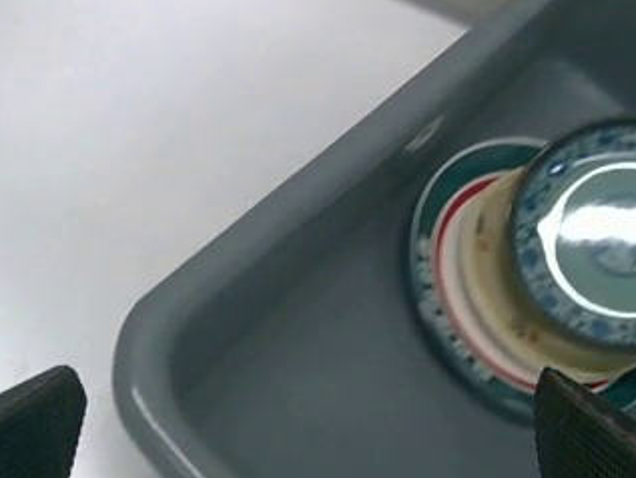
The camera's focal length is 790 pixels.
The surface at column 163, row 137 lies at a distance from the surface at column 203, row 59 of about 7cm.
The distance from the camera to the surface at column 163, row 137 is 51cm.
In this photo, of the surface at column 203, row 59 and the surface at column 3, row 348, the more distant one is the surface at column 203, row 59.
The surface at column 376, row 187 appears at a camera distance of 44cm.
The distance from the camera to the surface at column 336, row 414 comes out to 46cm.
